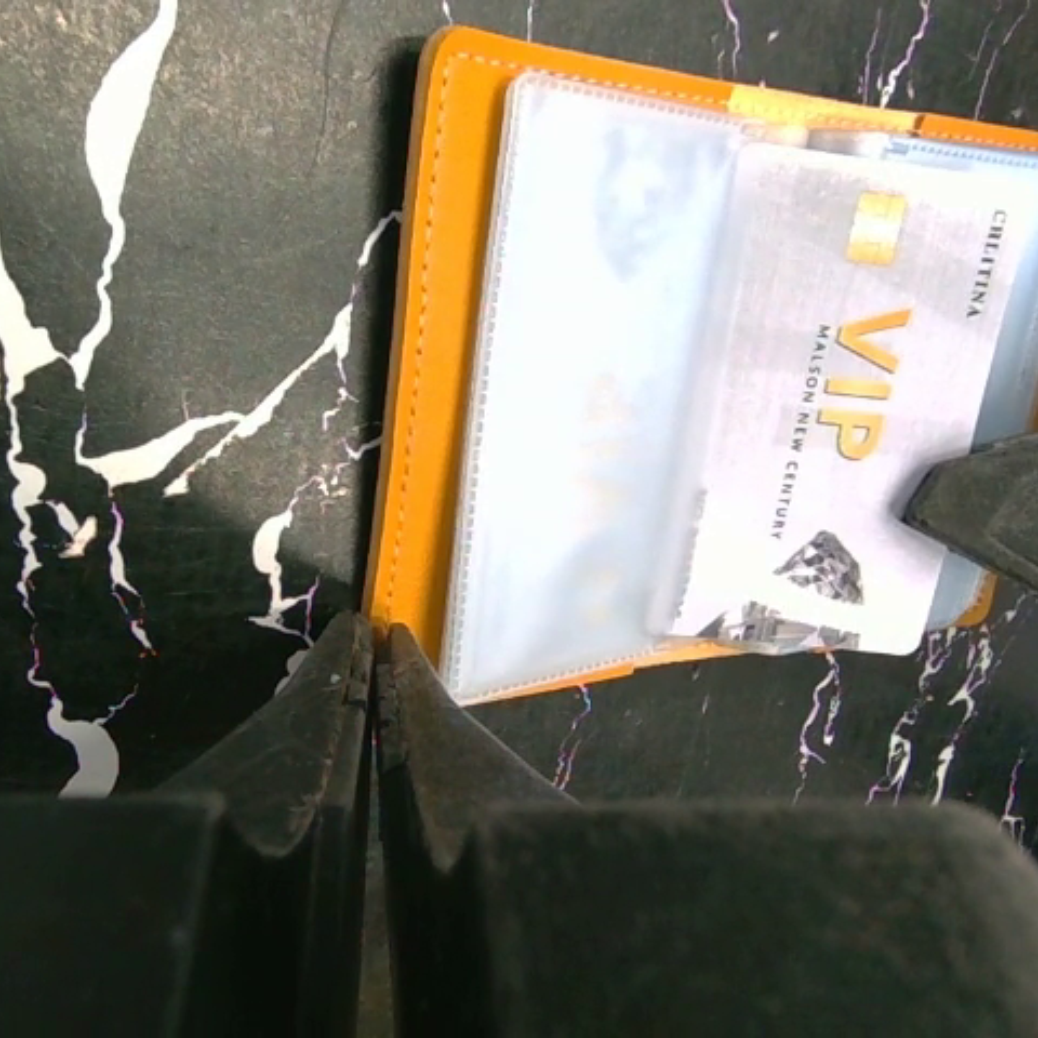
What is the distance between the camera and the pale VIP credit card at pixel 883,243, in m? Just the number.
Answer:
0.158
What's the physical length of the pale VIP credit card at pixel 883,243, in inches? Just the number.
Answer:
3.5
